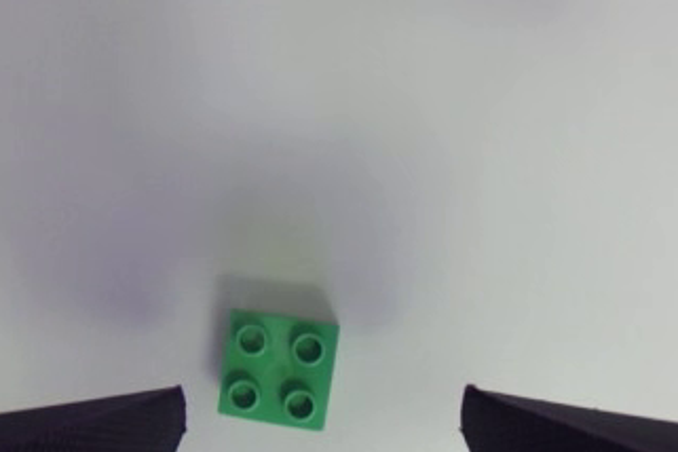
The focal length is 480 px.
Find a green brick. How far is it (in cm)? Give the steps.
Position in the image: (279, 349)
Endpoints: (224, 361), (330, 378)
Size in pixels = sqrt((330 - 224)^2 + (378 - 361)^2) = 107 px
True size: about 3.1 cm
Depth = focal length * true size / size in pixels = 480 * 3.1 / 107 = 13.9 cm
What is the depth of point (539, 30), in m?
0.163
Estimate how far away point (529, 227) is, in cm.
15.6
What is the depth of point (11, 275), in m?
0.156
